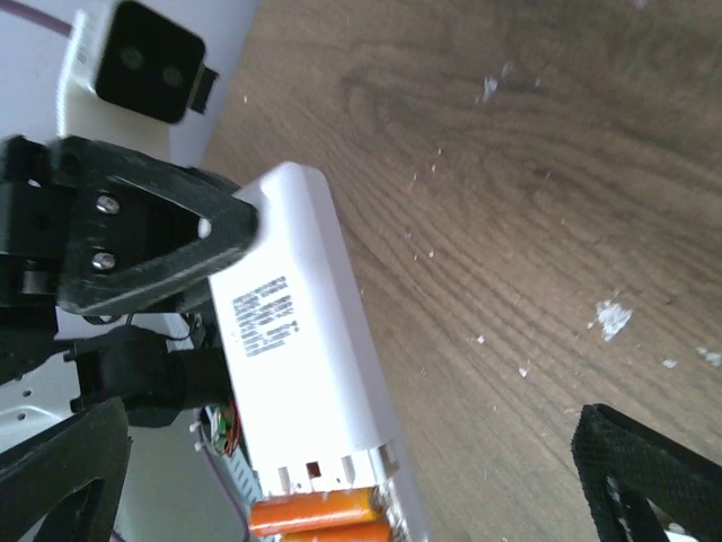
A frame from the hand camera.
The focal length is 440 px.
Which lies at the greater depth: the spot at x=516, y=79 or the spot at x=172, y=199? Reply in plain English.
The spot at x=516, y=79 is further.
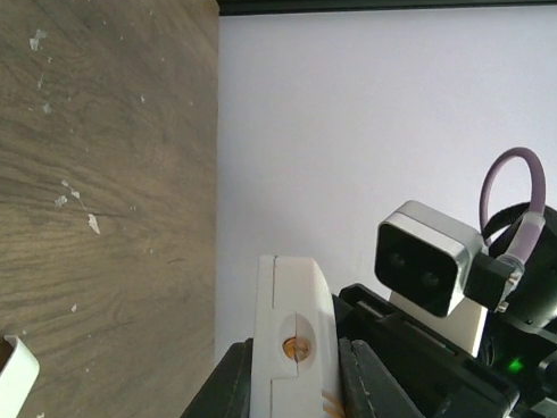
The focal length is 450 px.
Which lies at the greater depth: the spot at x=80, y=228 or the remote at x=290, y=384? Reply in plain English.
The spot at x=80, y=228 is further.
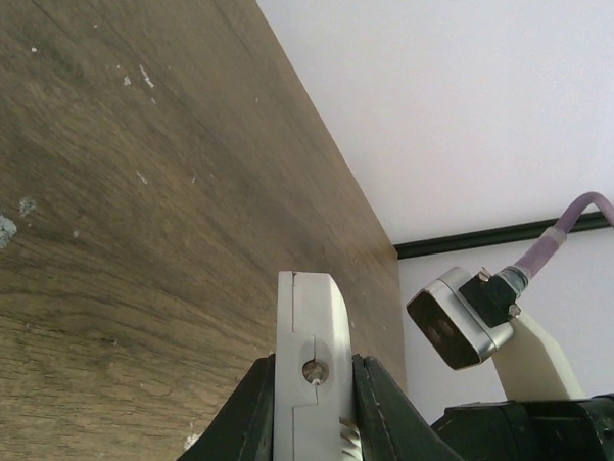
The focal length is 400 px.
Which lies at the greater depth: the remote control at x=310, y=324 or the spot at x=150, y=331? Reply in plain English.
The spot at x=150, y=331 is further.
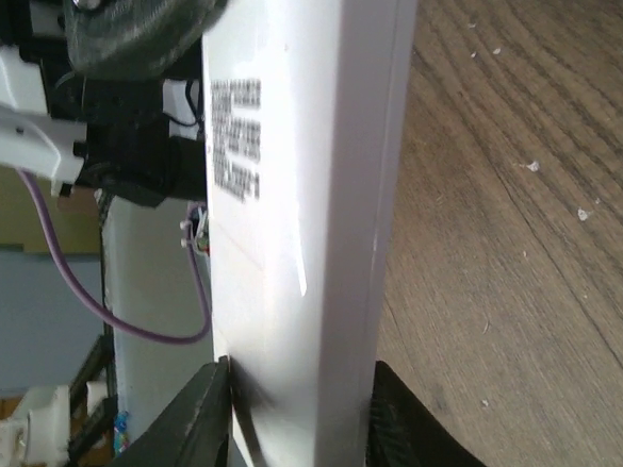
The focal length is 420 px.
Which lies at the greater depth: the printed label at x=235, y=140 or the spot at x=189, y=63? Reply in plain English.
The spot at x=189, y=63 is further.
